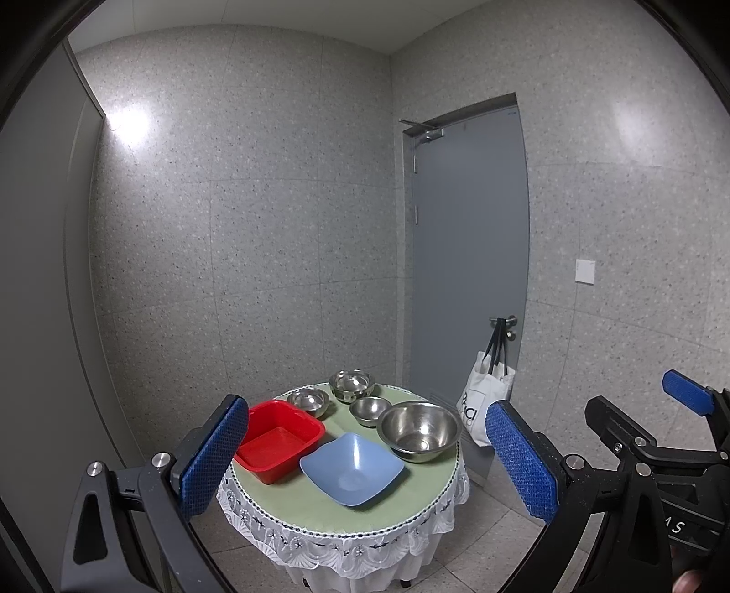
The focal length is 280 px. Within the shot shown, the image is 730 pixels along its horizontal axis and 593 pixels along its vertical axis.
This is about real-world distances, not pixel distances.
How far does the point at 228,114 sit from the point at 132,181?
648mm

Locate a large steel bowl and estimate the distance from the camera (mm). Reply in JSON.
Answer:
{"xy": [419, 431], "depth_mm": 744}

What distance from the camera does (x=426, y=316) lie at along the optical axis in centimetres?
198.0

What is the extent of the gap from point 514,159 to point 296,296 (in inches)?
57.32

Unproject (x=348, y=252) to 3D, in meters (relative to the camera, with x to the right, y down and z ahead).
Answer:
(-0.069, -0.400, 1.768)

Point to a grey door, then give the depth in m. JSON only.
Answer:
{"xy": [470, 274], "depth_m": 1.580}

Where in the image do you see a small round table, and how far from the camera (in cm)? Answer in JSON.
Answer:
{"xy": [346, 511], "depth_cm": 51.8}

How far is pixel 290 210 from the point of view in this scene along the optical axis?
60.02 inches

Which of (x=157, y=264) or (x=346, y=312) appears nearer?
(x=157, y=264)

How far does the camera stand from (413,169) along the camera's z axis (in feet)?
6.02

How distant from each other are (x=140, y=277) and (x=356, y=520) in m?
1.48

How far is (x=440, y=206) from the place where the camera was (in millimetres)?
1704

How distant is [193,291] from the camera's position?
1349mm

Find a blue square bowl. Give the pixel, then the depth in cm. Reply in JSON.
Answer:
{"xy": [351, 470], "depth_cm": 62.0}

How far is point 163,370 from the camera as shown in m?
1.33

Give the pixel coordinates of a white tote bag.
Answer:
[486,402]

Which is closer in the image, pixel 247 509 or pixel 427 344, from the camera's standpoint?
pixel 247 509

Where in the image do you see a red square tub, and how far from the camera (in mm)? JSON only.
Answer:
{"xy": [278, 438], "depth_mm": 773}

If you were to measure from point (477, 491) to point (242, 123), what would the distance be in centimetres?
260.4

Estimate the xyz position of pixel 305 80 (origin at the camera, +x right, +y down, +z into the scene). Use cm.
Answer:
(-34.4, -150.6, 133.7)

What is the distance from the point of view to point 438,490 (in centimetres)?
56.6

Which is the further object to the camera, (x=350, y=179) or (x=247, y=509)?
(x=350, y=179)

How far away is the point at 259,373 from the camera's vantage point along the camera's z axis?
5.412 ft
